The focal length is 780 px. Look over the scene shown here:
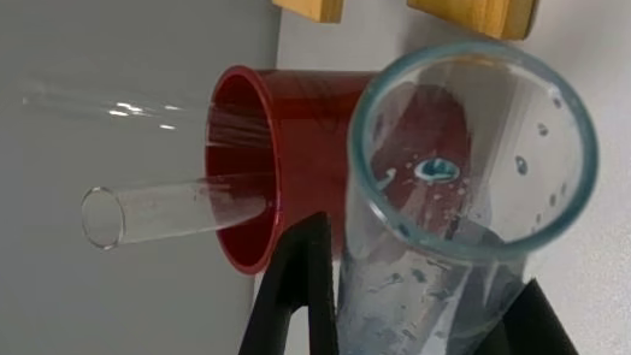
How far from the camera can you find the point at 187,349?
56.0 centimetres

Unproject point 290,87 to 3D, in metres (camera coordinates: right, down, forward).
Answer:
(-0.009, -0.033, 0.297)

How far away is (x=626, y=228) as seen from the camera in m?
0.25

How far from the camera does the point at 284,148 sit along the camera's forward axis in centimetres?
28.0

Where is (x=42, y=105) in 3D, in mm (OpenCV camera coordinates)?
(-155, -40, 451)

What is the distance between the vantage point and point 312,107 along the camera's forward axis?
293 millimetres

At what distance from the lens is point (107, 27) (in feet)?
1.48

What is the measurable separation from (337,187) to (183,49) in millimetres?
219

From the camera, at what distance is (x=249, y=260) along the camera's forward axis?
1.048ft

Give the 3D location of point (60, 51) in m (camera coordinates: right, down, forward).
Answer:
(-0.142, -0.069, 0.445)

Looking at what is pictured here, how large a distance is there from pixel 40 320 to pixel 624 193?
1.256 feet

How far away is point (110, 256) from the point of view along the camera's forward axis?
50.5 cm

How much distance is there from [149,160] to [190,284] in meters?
0.10

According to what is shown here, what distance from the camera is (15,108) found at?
0.45 metres

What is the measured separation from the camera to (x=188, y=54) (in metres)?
0.48
